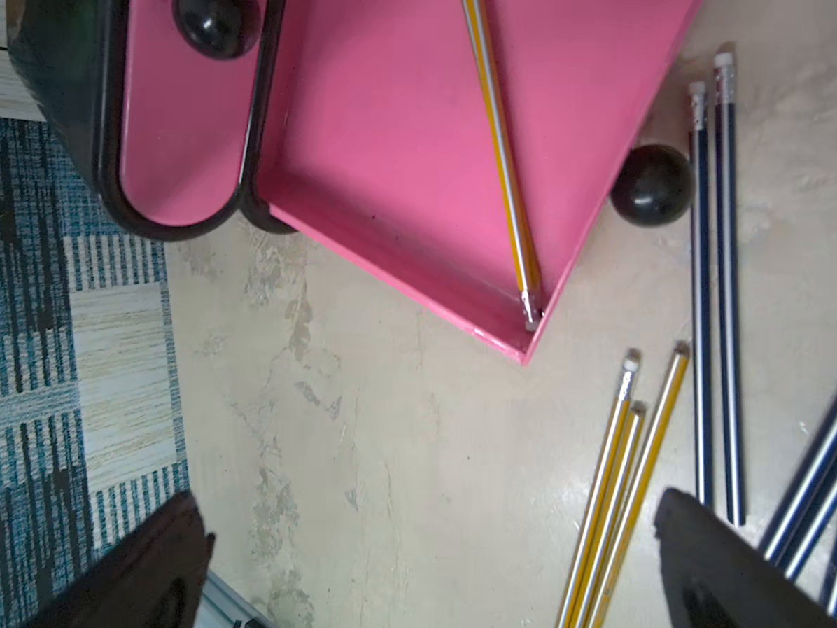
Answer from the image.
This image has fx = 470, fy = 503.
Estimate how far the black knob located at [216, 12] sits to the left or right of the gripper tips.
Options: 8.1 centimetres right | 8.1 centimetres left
8.1 centimetres left
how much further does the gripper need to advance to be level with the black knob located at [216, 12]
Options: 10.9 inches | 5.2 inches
5.2 inches
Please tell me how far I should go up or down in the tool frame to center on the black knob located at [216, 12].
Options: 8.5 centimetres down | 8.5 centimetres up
8.5 centimetres up
